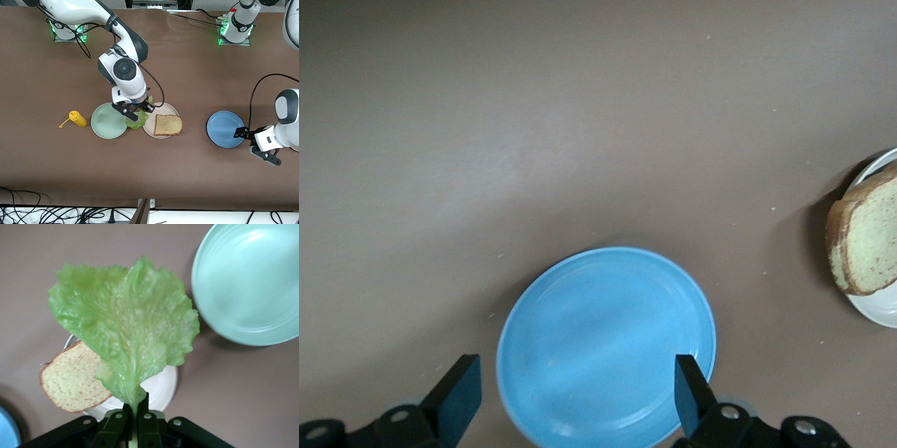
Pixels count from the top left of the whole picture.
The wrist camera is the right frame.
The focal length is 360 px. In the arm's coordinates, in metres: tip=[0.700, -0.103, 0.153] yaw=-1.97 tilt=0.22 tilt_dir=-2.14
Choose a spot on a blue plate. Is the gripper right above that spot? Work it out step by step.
Blue plate: pixel (606, 345)
Where the gripper would land: (551, 280)
Error right in the picture ~ 0.048 m
Error up in the picture ~ -0.069 m
Picture right, in the arm's axes = (cos(yaw), sin(yaw)) = (cos(-1.97), sin(-1.97)) = (-0.389, -0.921)
Picture up, in the arm's axes = (-sin(yaw), cos(yaw)) = (0.921, -0.389)
Move = error right * picture right + error up * picture up = 0.048 * (-0.389, -0.921) + (-0.069) * (0.921, -0.389) = (-0.082, -0.017) m
Target = tip + move = (0.700, -0.103) + (-0.082, -0.017) = (0.618, -0.120) m
Distance to move = sqrt((-0.082)**2 + (-0.017)**2) = 0.084 m
Lined up (within 0.02 m)? 0.084 >= 0.02, so no
